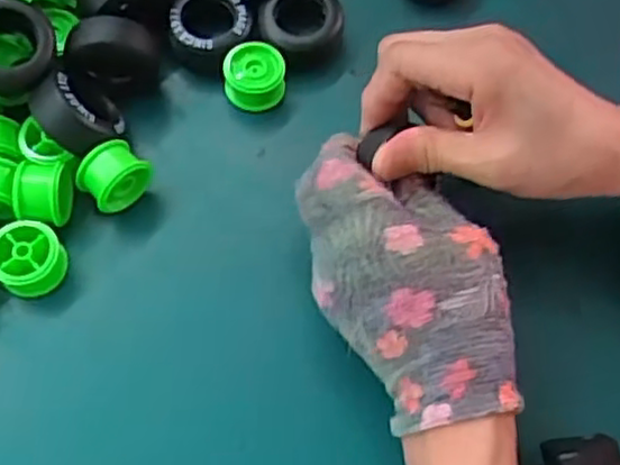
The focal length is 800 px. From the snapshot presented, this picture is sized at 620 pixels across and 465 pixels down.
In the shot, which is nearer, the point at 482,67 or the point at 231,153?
the point at 482,67

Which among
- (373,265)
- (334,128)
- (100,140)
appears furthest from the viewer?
(334,128)

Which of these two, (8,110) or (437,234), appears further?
(8,110)

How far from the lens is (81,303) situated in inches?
16.29

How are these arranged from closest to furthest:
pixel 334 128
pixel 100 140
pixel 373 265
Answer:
1. pixel 373 265
2. pixel 100 140
3. pixel 334 128

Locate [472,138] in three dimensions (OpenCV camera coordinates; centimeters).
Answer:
(7.5, -4.3, 36.4)

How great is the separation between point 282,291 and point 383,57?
5.23 inches

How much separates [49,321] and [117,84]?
136 millimetres

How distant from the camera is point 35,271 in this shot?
1.292 feet

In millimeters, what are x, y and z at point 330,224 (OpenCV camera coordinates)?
(9, -4, 358)

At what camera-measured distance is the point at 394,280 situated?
13.28 inches

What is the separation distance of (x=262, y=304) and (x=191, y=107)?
0.122 metres

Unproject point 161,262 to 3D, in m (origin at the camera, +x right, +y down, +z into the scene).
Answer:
(-0.079, 0.016, 0.424)

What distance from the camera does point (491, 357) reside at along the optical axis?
0.329 meters

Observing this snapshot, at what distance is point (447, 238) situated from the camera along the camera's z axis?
0.346 meters

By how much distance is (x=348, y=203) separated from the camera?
0.353 meters

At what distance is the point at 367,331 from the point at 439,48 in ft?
0.434

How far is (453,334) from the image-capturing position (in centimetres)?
32.9

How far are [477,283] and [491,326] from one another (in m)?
0.019

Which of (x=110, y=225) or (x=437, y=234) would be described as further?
(x=110, y=225)

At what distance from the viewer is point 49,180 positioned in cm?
40.6

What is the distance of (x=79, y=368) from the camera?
407 millimetres
